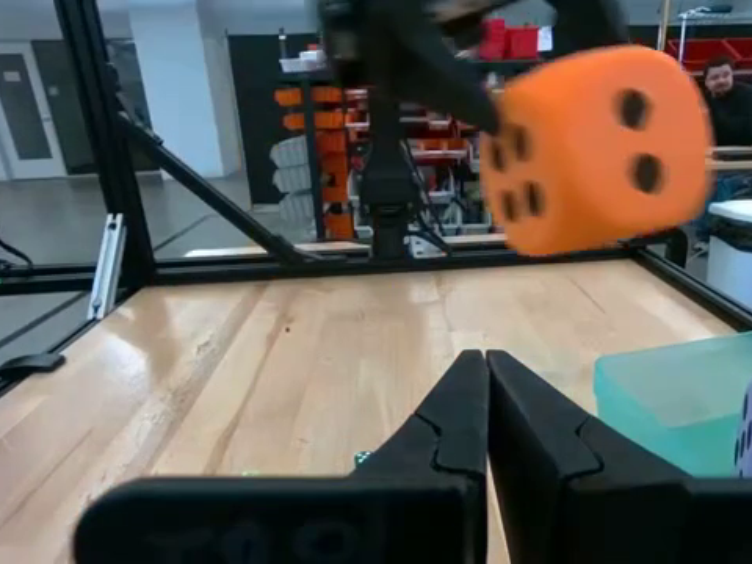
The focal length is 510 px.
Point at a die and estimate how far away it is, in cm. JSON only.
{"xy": [594, 163], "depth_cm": 20.8}
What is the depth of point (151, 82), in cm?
461.3
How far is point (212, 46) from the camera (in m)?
4.557
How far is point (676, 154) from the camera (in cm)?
21.7
